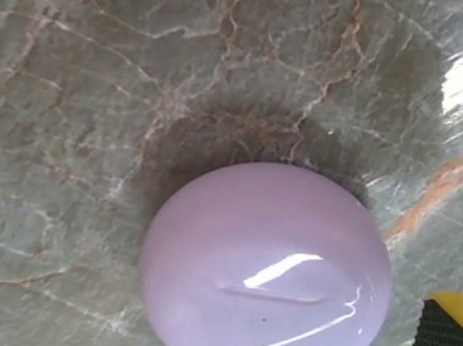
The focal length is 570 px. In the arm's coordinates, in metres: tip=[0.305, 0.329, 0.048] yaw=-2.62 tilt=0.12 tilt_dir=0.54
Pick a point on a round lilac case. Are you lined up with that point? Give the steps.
Round lilac case: at (266, 274)
Where the gripper would land: (202, 270)
Error right in the picture ≈ 0.012 m
Error up in the picture ≈ 0.000 m
Picture right, in the arm's axes = (cos(yaw), sin(yaw)) = (cos(-2.62), sin(-2.62)) = (-0.867, -0.498)
Picture up, in the arm's axes = (-sin(yaw), cos(yaw)) = (0.498, -0.867)
Move = error right * picture right + error up * picture up = 0.012 * (-0.867, -0.498) + 0.000 * (0.498, -0.867) = (-0.010, -0.006) m
Goal = tip + move = (0.305, 0.329) + (-0.010, -0.006) = (0.295, 0.323) m
Length of the move = sqrt((-0.010)^2 + (-0.006)^2) = 0.012 m
Lined up (within 0.02 m)? 0.012 < 0.02, so yes
